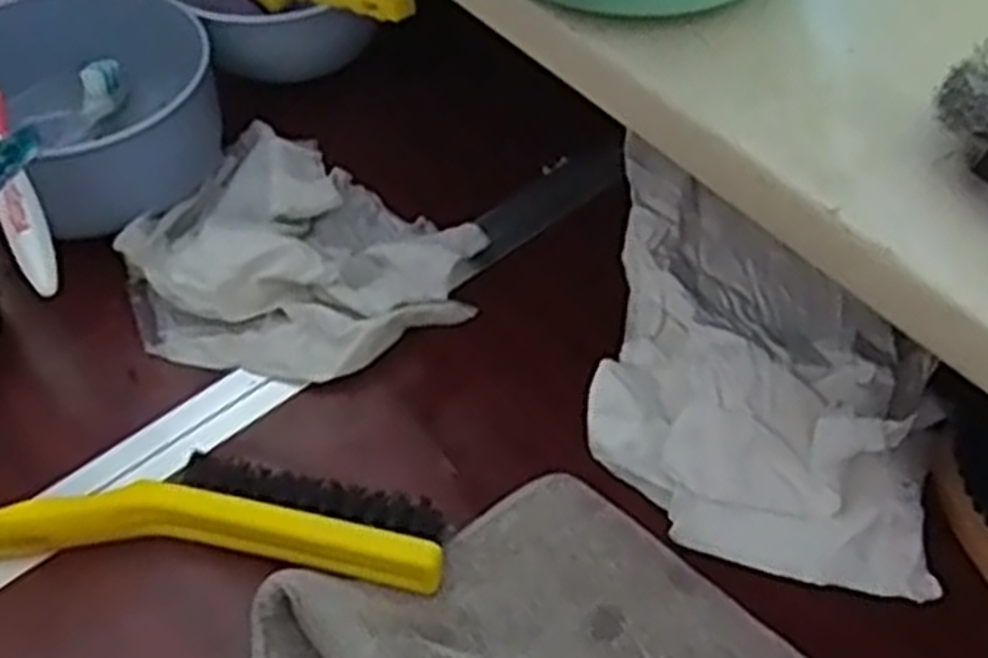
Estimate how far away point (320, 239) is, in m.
0.395
